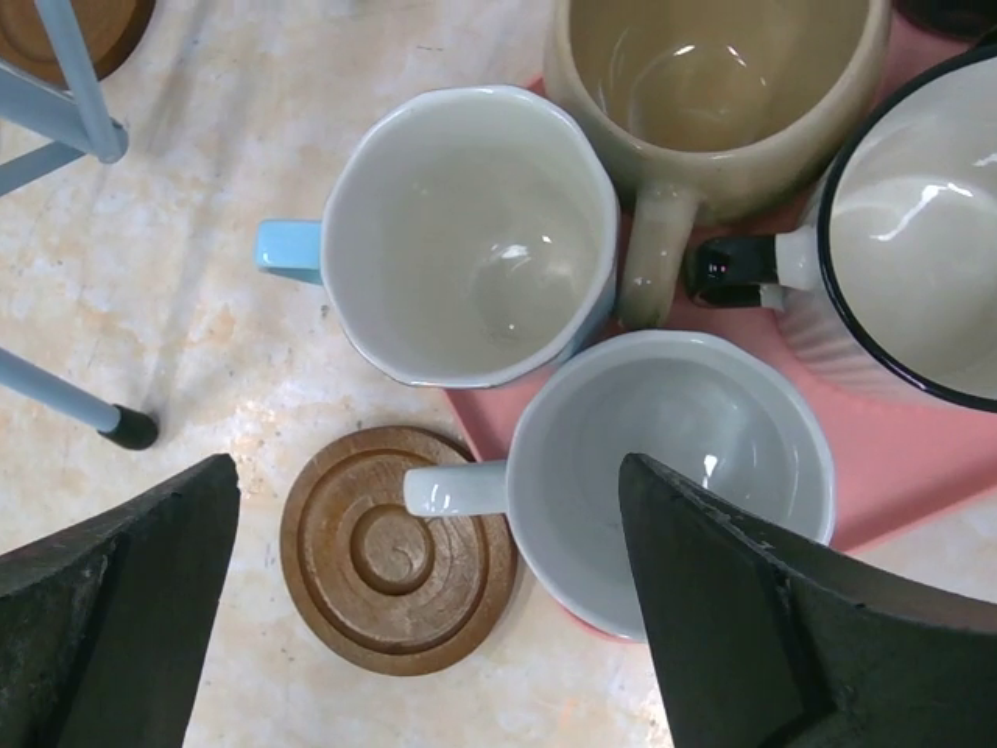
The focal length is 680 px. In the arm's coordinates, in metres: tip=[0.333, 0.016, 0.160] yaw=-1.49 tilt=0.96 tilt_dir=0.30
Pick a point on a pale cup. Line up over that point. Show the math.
Pale cup: pixel (597, 440)
Spot straight below the gripper: (494, 456)
Error right in the picture ≈ 0.030 m
Error up in the picture ≈ 0.005 m
Picture right, in the arm's axes = (cos(yaw), sin(yaw)) = (cos(-1.49), sin(-1.49)) = (0.081, -0.997)
Picture up, in the arm's axes = (-sin(yaw), cos(yaw)) = (0.997, 0.081)
Move = error right · picture right + error up · picture up = 0.030 · (0.081, -0.997) + 0.005 · (0.997, 0.081) = (0.007, -0.030) m
Target = tip + move = (0.333, 0.016) + (0.007, -0.030) = (0.340, -0.014) m
Length of the move = √(0.007² + (-0.030)²) = 0.031 m
Lined up before moving (within 0.02 m)? 0.031 ≥ 0.02, so no
